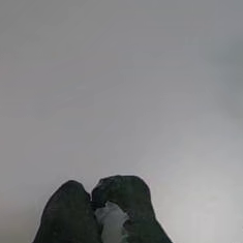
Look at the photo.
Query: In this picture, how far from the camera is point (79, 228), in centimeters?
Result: 7.2 cm
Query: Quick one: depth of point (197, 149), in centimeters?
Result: 22.6 cm
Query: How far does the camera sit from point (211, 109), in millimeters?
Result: 247 mm
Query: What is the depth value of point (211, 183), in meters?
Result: 0.209 m
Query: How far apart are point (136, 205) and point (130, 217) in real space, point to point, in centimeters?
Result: 0.6 cm
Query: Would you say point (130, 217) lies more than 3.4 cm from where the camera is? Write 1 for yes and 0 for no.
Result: 1
